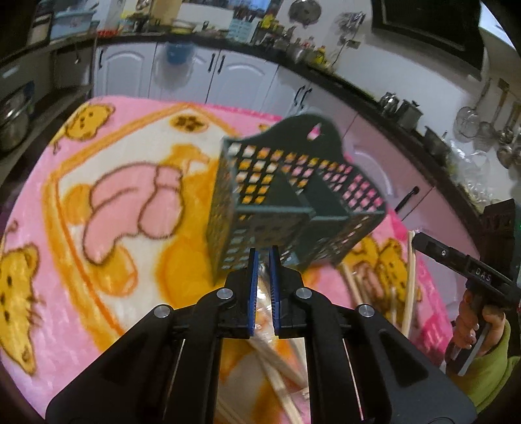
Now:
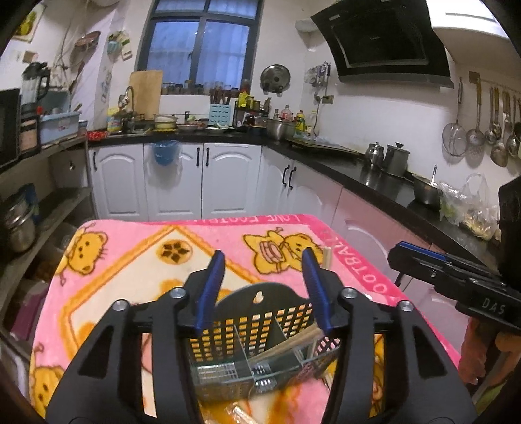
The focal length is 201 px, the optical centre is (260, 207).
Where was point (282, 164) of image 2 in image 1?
[297, 84]
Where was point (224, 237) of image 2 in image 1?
[240, 121]
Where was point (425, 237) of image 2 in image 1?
[429, 178]
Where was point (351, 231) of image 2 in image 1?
[358, 155]
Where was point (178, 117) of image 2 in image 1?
[196, 25]
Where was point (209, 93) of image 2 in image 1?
[233, 9]
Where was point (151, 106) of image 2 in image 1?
[169, 12]
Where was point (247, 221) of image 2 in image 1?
[263, 116]
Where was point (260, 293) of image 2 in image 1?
[317, 126]
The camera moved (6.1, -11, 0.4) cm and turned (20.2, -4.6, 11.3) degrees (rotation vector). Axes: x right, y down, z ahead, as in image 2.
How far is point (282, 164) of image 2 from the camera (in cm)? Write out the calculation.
Same point in image 1: (297, 84)
Lens distortion: too large to triangulate
Depth: about 112.2 cm
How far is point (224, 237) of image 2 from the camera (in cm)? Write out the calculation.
Same point in image 1: (240, 121)
Lens distortion: too large to triangulate
Depth: about 52.3 cm
